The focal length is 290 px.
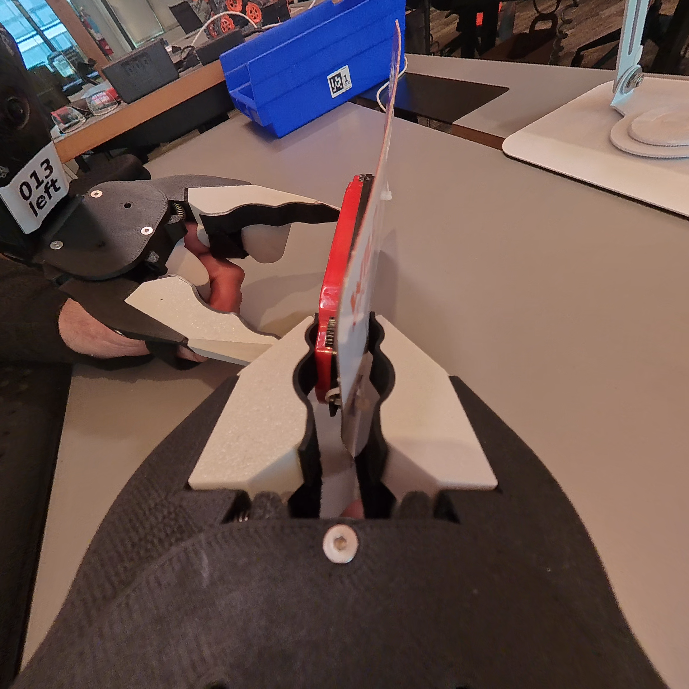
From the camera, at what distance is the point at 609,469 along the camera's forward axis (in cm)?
13.7

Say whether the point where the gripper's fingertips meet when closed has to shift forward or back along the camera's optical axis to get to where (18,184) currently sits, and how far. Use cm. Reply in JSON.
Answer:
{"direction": "back", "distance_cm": 2.3}

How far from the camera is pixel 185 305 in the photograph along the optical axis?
148mm

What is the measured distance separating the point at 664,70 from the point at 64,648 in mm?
2245

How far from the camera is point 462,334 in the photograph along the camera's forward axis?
0.198 metres

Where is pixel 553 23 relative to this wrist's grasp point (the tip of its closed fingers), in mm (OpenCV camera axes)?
(1206, -1838, 1514)

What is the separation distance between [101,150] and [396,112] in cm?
65.4

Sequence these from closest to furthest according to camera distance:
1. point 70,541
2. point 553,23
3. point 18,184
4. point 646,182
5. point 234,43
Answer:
1. point 18,184
2. point 70,541
3. point 646,182
4. point 234,43
5. point 553,23

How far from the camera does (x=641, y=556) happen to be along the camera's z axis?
4.66 inches

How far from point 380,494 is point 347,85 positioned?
631 millimetres

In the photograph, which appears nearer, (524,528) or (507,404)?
(524,528)

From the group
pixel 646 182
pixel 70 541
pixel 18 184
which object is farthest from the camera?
pixel 646 182

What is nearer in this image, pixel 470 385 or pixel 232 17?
pixel 470 385

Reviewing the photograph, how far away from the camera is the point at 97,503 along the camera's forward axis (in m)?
0.204

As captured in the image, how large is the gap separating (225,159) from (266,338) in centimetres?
54.2

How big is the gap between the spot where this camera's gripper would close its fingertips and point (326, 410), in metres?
0.074

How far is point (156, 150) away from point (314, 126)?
1.429 feet

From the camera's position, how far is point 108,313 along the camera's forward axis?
142mm

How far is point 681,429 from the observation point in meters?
0.137

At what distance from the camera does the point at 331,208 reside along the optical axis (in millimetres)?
194

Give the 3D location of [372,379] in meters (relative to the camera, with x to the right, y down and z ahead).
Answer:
(0.011, 0.013, 0.112)

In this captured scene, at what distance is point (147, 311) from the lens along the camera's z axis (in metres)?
0.145

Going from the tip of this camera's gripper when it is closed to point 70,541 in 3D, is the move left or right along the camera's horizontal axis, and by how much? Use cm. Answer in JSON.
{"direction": "left", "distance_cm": 18.4}

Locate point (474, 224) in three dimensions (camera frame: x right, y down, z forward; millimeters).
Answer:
(115, -105, 254)

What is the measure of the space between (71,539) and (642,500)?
12.89 inches

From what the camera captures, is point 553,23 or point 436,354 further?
point 553,23

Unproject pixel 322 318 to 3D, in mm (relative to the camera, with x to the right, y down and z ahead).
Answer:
(-9, -11, 123)
